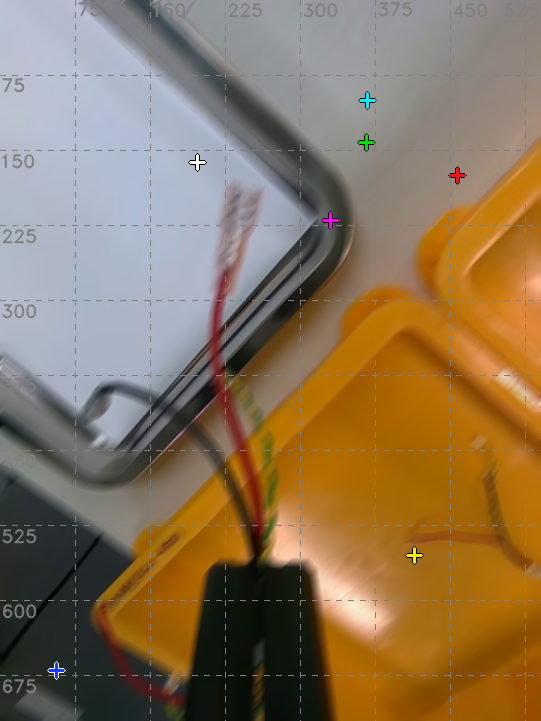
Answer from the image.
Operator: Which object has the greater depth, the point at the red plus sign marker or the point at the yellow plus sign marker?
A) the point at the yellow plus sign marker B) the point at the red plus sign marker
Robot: A) the point at the yellow plus sign marker
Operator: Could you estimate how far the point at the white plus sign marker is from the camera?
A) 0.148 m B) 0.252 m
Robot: B) 0.252 m
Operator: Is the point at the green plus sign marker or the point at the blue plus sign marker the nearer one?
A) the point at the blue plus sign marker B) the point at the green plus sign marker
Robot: B) the point at the green plus sign marker
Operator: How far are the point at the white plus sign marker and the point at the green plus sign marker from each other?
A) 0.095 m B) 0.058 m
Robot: A) 0.095 m
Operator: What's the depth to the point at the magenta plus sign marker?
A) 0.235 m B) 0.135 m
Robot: A) 0.235 m
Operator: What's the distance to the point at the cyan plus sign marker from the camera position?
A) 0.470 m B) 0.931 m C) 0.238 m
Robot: C) 0.238 m
